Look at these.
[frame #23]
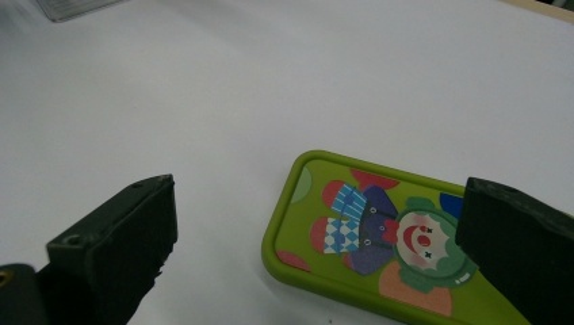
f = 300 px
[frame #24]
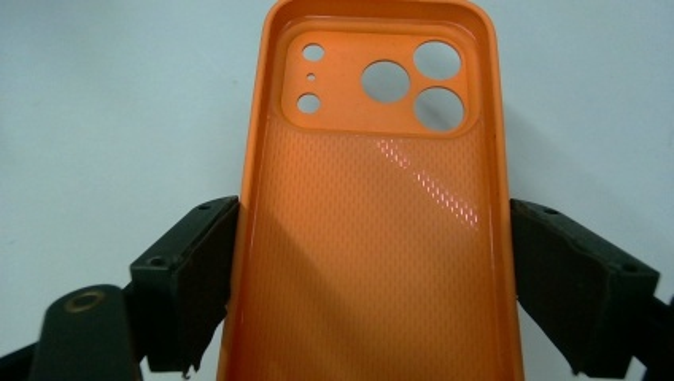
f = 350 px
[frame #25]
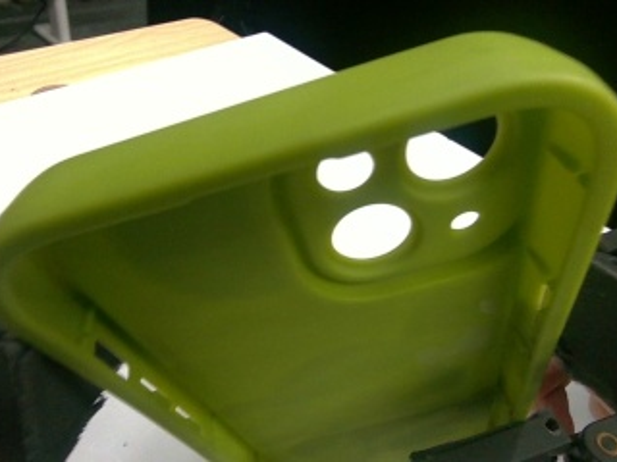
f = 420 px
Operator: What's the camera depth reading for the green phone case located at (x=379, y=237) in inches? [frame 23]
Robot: 5.4 in
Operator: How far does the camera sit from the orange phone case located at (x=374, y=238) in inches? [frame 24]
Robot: 3.5 in
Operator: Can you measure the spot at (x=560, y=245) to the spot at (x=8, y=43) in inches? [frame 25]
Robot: 81.4 in
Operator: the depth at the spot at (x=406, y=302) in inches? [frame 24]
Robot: 3.3 in
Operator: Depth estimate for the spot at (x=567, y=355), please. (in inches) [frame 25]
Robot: 3.3 in
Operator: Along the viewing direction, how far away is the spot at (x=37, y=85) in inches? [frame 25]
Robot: 13.8 in
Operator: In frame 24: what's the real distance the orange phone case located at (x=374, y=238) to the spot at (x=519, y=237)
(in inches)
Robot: 1.4 in
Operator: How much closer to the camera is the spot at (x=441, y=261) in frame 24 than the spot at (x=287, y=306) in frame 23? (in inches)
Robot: 1.7 in
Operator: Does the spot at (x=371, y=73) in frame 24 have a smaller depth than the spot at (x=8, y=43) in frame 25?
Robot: yes
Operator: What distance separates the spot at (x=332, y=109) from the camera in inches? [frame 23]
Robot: 8.1 in
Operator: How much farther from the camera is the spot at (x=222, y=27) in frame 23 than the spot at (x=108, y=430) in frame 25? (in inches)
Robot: 3.9 in
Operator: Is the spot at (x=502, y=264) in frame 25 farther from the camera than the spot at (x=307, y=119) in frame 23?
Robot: no
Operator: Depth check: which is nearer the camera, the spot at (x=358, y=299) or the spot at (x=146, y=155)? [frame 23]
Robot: the spot at (x=358, y=299)
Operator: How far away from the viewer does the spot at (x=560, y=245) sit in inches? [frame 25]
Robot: 2.6 in
